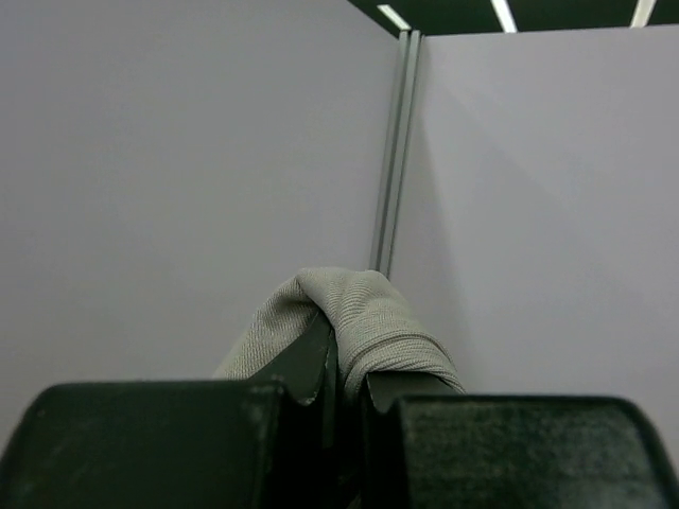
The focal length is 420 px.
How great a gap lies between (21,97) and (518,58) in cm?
64.3

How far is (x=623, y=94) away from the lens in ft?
1.900

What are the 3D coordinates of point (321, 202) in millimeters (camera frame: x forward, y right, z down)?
(613, -34, -79)

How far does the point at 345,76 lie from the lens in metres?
0.620

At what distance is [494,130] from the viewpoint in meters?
0.669

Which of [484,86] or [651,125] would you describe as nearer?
[651,125]

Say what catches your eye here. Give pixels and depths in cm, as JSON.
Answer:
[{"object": "grey trousers", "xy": [362, 318], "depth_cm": 10.5}]

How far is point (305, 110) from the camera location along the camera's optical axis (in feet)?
1.823

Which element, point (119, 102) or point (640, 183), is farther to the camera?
point (640, 183)

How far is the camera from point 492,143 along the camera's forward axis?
672 millimetres

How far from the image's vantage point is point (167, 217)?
410 millimetres

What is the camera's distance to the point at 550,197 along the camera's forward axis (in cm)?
63.5

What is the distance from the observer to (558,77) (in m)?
0.618

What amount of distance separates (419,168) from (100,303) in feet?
1.799

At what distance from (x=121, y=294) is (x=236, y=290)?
136 millimetres

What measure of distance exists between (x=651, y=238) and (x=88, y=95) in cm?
69.0

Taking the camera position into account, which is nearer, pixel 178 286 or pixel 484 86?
pixel 178 286

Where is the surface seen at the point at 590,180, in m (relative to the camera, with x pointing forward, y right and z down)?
(0.607, 0.362, -0.110)
